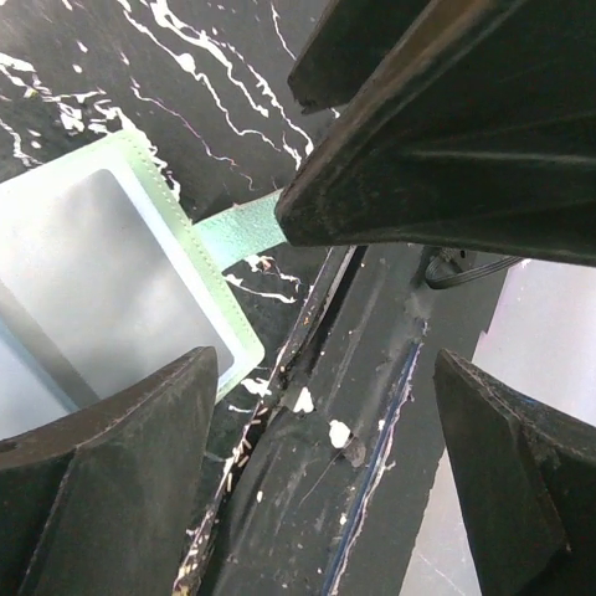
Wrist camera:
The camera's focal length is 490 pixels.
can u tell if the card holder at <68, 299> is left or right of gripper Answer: left
